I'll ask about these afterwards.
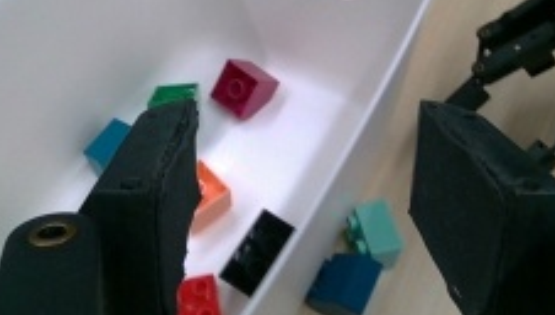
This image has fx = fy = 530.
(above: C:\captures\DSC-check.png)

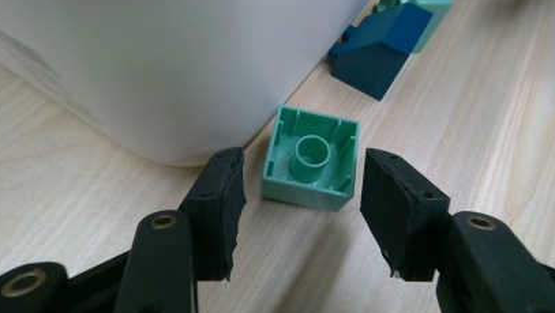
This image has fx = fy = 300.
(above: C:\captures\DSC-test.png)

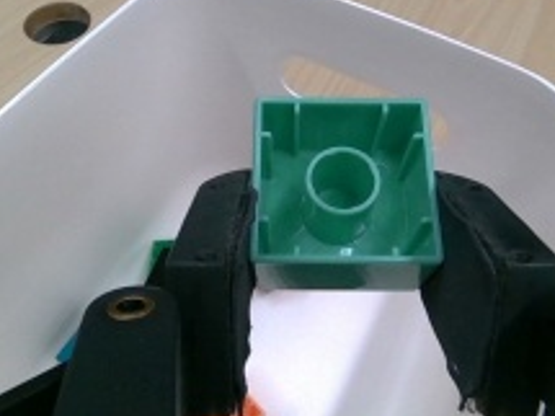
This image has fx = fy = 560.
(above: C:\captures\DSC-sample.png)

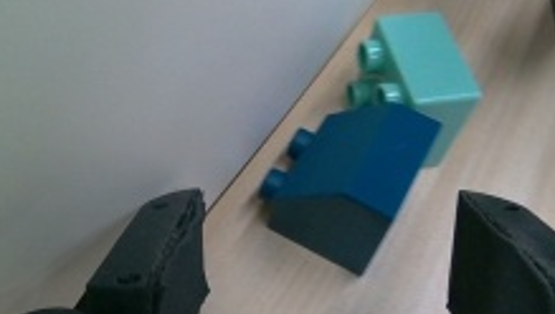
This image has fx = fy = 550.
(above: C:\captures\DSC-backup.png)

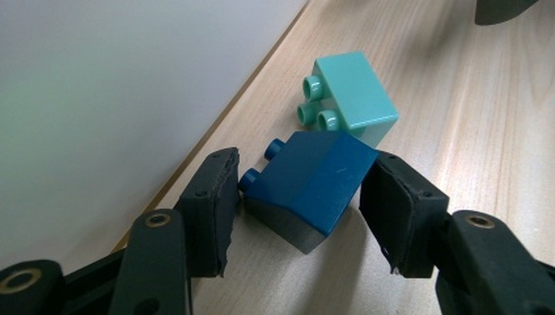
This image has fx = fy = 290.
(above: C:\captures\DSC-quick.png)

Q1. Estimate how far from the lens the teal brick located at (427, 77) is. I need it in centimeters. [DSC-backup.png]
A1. It's about 14.2cm away.

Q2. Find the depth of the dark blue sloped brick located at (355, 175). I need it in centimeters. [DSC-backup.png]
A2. It's roughly 12.3cm from the lens.

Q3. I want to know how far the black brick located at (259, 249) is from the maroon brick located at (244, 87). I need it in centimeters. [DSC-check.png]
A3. Roughly 12.1cm.

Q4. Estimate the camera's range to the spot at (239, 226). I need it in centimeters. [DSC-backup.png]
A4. That's 14.7cm.

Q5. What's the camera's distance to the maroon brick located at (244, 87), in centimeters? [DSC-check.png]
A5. Roughly 37.1cm.

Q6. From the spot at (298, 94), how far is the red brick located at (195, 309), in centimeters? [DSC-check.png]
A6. My estimate is 17.3cm.

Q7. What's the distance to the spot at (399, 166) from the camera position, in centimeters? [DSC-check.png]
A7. 36.8cm from the camera.

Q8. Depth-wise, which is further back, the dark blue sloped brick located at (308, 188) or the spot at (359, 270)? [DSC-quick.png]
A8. The spot at (359, 270), by depth.

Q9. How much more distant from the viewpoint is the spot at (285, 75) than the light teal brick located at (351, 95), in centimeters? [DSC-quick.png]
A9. About 4.4cm.

